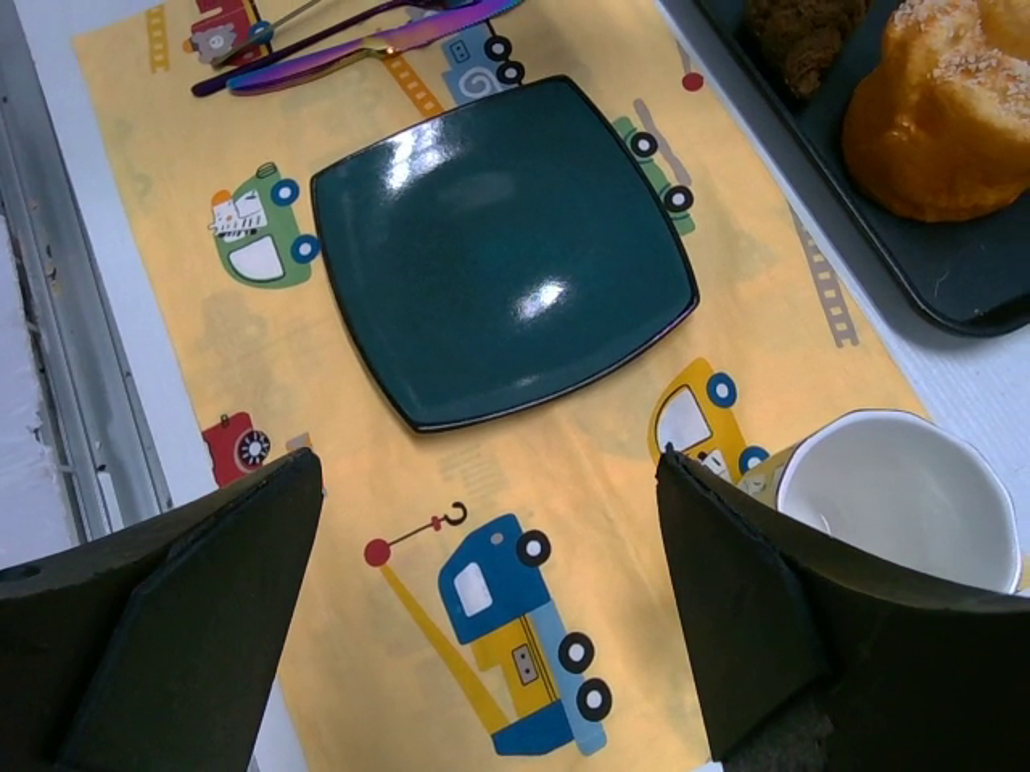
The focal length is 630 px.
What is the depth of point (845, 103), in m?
0.384
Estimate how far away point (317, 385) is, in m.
0.353
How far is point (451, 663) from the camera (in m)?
0.312
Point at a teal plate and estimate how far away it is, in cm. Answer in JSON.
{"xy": [506, 256], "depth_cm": 35.0}
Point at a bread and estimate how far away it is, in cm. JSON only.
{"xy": [935, 140], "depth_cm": 31.7}
